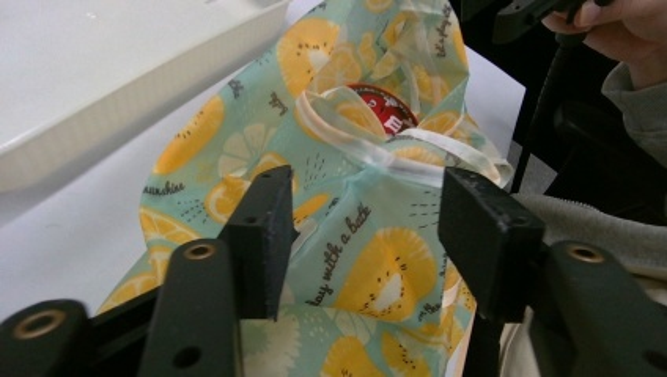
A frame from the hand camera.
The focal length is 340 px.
how far apart pixel (x=567, y=203) and the tray seen at (x=95, y=71)
(in cm) Round it. Number only. 45
what is distance of pixel (x=636, y=84) to the camera
(in cm) Round it. Number only. 32
Report the depth value at pixel (x=601, y=214). (in cm) Round it. Number only. 33
